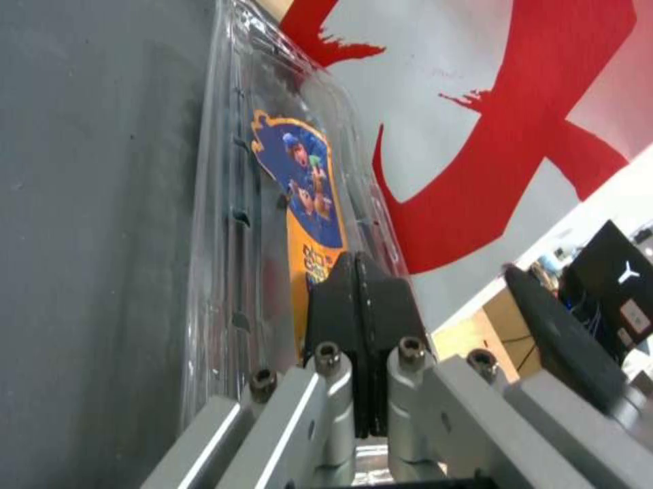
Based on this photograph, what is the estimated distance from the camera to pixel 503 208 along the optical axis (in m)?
0.233

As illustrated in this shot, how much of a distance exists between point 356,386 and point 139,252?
9.0cm

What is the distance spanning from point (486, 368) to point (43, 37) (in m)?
0.199

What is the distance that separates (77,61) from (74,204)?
0.066 meters

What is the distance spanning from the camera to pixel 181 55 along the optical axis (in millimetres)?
216

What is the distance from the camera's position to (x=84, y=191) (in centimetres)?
12.1

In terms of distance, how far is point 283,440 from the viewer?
2.89 inches

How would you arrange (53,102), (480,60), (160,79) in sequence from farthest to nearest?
(480,60) > (160,79) > (53,102)

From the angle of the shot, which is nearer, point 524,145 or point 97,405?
point 97,405

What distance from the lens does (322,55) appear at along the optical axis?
1.051 ft

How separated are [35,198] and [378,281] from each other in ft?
0.399

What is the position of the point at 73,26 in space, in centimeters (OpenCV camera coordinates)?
(-12.3, -7.9, 15.7)

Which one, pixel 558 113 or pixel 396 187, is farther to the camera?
pixel 396 187

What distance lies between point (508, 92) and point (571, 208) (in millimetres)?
72

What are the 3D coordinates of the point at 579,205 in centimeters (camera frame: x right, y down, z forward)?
(16.4, -1.9, 21.2)

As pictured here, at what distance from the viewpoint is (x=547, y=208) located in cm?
22.0

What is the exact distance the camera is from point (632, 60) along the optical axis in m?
0.195

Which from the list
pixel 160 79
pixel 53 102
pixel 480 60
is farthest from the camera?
pixel 480 60

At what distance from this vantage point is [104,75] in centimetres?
15.7

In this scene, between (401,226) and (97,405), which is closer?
(97,405)

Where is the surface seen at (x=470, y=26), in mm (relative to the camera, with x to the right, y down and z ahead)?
(104, -119, 237)

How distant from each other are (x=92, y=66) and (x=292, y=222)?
0.110 metres

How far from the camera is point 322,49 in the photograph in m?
0.320
